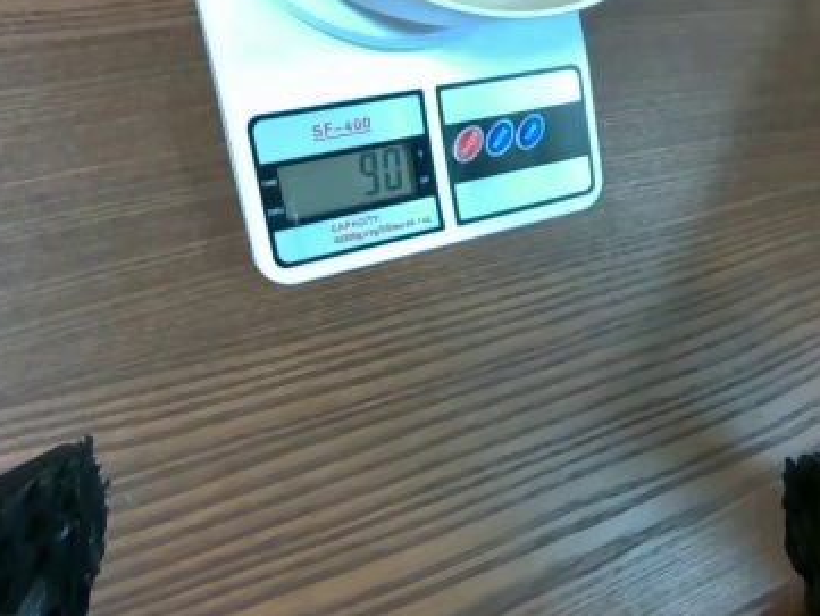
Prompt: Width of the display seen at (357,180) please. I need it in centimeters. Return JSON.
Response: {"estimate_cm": 2.0}

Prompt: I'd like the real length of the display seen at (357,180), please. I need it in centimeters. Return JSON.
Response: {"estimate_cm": 5.0}

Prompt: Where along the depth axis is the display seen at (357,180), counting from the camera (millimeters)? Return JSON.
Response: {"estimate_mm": 275}

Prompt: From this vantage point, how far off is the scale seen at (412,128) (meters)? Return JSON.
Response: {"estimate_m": 0.282}

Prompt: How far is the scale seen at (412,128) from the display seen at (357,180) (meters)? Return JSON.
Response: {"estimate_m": 0.029}

